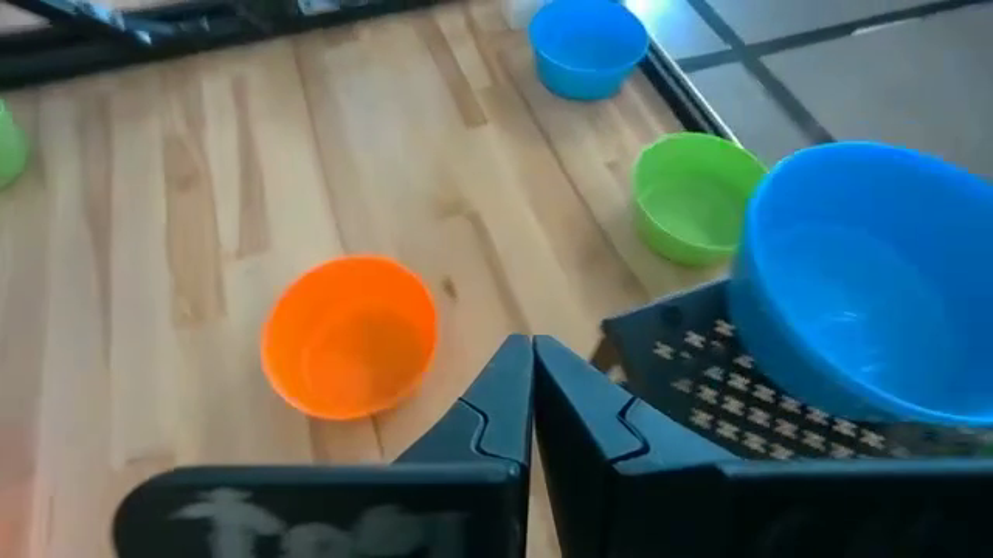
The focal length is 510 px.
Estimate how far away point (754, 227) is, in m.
0.19
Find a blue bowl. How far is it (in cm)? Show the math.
Location: (587, 33)
Edges: (534, 50), (646, 50)
Size in the image = 646 - 534 = 112 px
Actual size ≈ 11.3 cm
Distance = focal length × actual size / size in the image = 510 × 11.3 / 112 = 51.5 cm
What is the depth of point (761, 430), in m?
0.21
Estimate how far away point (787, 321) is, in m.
0.18
